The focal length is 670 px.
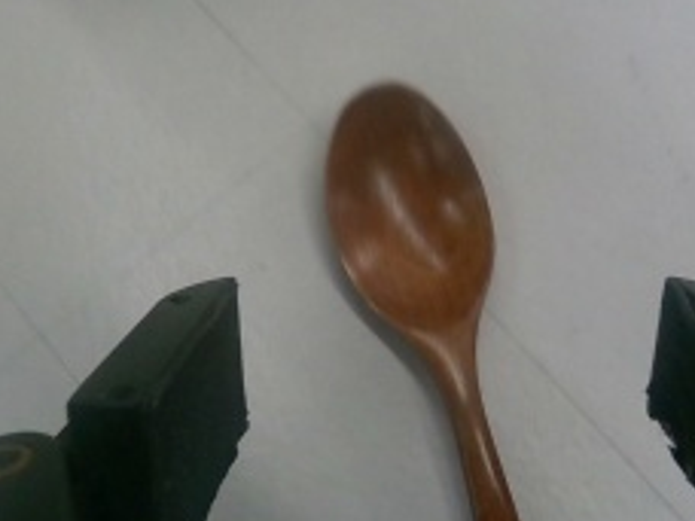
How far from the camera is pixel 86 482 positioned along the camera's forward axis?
0.070m

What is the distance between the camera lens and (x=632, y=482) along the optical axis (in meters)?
0.165

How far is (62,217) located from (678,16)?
0.632ft

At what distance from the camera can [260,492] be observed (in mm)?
165

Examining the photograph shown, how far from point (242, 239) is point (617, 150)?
4.37 inches

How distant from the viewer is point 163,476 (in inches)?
2.81

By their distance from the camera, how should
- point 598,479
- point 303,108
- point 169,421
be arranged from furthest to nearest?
point 303,108 → point 598,479 → point 169,421

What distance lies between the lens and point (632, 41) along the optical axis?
0.201 m

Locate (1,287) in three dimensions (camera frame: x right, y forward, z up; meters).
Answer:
(-0.091, 0.180, -0.007)

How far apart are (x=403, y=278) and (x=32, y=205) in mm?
103

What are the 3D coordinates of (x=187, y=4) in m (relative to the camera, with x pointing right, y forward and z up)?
(-0.047, 0.203, 0.076)

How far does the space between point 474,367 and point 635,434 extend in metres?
0.048

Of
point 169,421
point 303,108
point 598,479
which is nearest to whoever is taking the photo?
point 169,421

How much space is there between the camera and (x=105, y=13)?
202 mm

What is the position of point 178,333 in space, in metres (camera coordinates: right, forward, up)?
(-0.021, 0.084, -0.009)

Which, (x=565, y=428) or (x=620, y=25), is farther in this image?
(x=620, y=25)

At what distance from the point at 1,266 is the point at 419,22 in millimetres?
137

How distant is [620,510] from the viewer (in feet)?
0.536

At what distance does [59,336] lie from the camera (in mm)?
176

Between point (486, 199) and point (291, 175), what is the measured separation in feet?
0.180

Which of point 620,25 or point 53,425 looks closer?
point 53,425

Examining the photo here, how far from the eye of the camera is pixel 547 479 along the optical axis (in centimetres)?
16.5

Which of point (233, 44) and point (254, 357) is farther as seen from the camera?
point (233, 44)
